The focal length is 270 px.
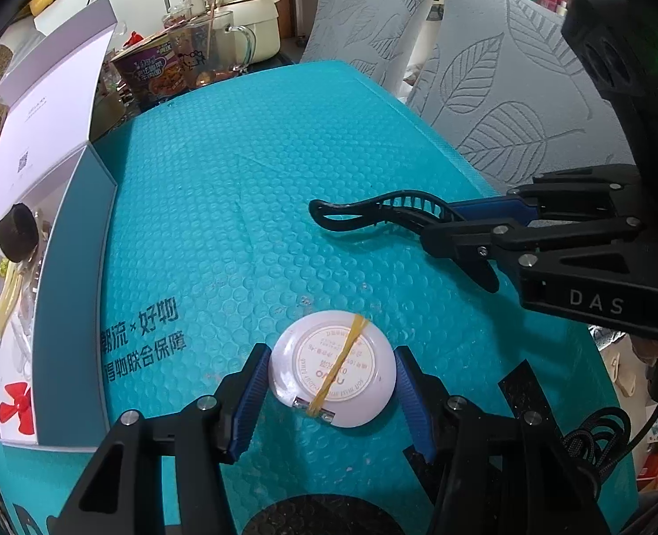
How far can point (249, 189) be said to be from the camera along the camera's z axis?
0.565 feet

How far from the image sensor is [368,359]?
10.9 centimetres

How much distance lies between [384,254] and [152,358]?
0.142m

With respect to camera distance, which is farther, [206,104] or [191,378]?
[206,104]

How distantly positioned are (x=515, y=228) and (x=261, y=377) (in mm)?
120

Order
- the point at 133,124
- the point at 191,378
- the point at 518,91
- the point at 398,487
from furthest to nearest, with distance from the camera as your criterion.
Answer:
the point at 133,124
the point at 518,91
the point at 191,378
the point at 398,487

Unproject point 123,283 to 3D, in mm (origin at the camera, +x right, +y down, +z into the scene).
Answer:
(-135, 9, 141)

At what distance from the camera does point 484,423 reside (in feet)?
0.202

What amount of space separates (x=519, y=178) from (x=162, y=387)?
1.141 feet

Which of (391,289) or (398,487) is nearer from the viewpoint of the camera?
(398,487)

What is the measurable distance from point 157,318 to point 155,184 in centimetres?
11.7

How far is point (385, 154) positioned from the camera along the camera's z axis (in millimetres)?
185

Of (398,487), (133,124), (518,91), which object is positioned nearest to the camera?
(398,487)

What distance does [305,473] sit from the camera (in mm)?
96

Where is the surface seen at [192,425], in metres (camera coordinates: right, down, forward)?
(-0.040, 0.046, 0.062)

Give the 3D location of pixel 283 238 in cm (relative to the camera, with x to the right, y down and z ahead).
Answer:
(-2.6, -1.7, 15.4)

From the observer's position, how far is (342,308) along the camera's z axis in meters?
0.134

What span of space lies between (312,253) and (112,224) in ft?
0.551

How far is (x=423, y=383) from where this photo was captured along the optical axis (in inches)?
3.38

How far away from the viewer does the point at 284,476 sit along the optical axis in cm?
9.5

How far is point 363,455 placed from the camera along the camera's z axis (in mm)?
100

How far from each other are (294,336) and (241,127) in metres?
0.186

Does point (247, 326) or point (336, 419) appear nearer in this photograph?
point (336, 419)
